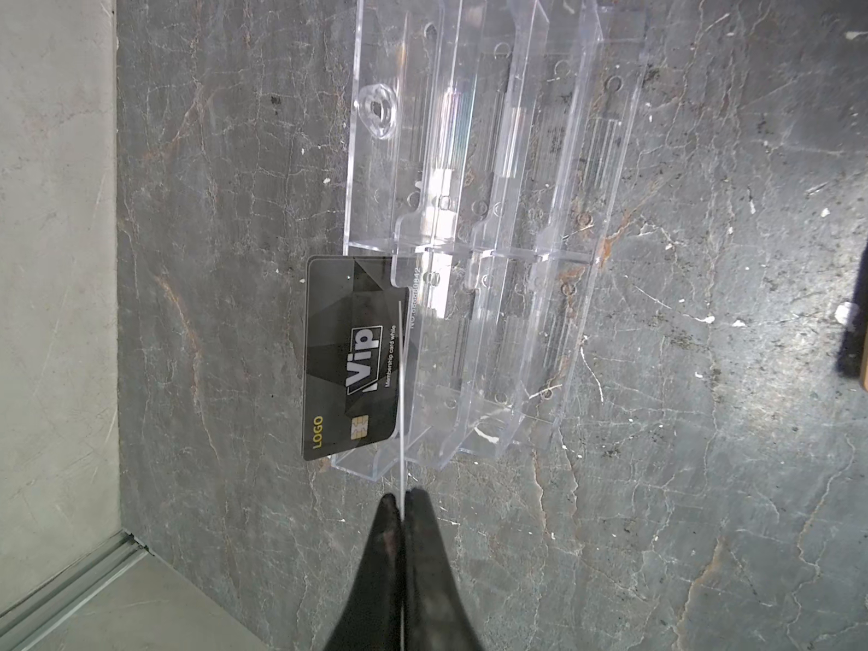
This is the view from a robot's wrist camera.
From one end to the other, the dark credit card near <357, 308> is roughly 8.4 cm.
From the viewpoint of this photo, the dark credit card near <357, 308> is 15.3 cm away.
